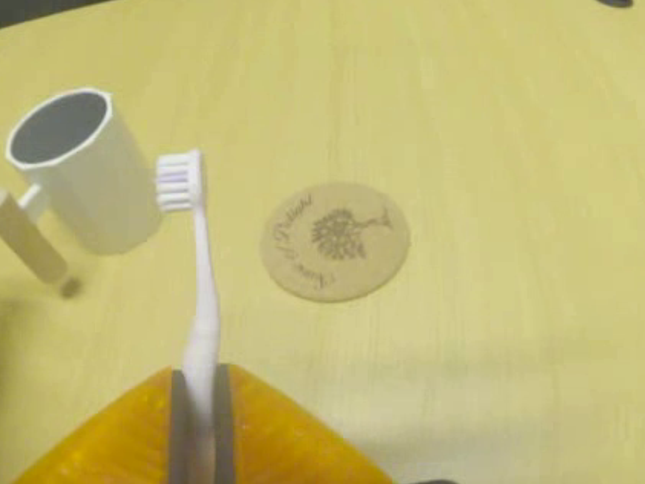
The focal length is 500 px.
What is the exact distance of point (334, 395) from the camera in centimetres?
24.5

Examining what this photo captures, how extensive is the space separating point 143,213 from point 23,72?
0.427 meters

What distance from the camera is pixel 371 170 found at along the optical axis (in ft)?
1.129

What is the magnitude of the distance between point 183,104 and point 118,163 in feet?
0.609

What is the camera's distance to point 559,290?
26.4cm

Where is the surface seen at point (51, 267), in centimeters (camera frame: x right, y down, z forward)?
(-15.8, 2.1, 26.0)

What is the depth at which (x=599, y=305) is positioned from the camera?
25.3 centimetres

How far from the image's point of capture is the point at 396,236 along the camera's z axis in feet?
0.991

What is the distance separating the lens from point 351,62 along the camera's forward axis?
1.438 feet

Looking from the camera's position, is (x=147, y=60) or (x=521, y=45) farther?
(x=147, y=60)

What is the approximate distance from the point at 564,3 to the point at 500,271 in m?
0.393

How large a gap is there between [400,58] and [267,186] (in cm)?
20.5

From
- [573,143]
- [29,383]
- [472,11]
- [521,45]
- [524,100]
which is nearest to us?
[29,383]

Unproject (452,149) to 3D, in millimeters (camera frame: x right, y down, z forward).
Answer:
(97, -72, 347)

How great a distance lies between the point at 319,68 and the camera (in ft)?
1.433

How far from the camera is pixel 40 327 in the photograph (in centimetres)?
28.1

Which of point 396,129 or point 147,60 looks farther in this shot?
point 147,60
